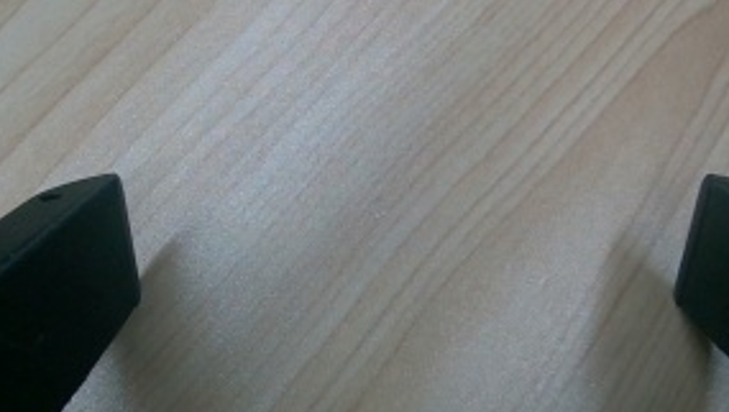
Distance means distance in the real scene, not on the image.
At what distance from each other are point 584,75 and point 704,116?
0.025m

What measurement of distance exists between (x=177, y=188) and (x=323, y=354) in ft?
0.134

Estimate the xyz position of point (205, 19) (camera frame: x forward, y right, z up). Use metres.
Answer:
(0.118, -0.034, 0.040)

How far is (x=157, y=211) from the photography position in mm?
101

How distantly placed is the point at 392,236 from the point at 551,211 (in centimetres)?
2.9

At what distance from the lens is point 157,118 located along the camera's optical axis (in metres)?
0.109

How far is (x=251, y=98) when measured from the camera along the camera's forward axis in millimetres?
110

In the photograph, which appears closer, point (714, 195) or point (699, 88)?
point (714, 195)

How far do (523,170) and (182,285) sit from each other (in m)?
0.065

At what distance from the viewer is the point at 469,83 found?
4.40 inches

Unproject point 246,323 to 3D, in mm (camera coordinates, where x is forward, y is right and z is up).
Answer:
(93, -20, -20)

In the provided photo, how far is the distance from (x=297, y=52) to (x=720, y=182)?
7.9 cm

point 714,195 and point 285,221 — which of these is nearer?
point 714,195

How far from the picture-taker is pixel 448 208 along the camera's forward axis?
0.332 ft

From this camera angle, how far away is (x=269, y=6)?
119 millimetres

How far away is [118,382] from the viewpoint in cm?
9.0

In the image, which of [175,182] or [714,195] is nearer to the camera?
[714,195]

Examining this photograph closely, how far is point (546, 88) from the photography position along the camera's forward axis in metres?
0.111

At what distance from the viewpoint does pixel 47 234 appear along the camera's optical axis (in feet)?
0.212

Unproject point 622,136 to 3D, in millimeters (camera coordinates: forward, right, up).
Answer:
(107, 50, 13)

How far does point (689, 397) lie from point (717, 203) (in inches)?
1.34
